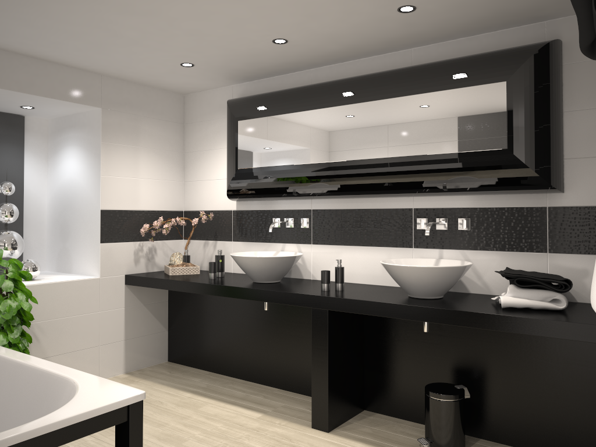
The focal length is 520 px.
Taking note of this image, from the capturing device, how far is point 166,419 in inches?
134

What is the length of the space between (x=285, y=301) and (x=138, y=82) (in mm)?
2437

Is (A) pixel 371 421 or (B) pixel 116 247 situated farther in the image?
(B) pixel 116 247

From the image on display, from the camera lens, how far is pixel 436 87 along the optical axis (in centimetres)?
325

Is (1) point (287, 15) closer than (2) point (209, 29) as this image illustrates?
Yes

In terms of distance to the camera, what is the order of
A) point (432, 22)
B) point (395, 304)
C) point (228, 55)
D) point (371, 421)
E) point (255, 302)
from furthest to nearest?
point (255, 302) > point (228, 55) > point (371, 421) > point (432, 22) > point (395, 304)

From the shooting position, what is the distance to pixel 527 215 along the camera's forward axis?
3162 mm

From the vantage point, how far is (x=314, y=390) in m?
3.27

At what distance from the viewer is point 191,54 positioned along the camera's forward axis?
3.76 meters

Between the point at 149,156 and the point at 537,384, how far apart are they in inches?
139

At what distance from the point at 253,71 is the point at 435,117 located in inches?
64.8

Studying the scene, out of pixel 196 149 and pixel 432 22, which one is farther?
pixel 196 149

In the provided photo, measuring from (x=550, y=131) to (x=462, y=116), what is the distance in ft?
1.63

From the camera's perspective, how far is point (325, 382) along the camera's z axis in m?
3.22

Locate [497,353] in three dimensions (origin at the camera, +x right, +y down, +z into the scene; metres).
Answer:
(1.19, 0.87, 3.07)

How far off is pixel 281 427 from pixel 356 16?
8.49 feet

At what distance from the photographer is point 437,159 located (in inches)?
127

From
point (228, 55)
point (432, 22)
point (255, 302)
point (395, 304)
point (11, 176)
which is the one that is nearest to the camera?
point (395, 304)

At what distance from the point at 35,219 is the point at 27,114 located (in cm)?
94

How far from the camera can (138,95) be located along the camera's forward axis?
458cm

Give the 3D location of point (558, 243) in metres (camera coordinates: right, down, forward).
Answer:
(1.54, 0.22, 3.06)

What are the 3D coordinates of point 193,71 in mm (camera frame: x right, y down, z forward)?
(-853, -1100, 4214)

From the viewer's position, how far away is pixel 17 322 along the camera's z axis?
336 cm
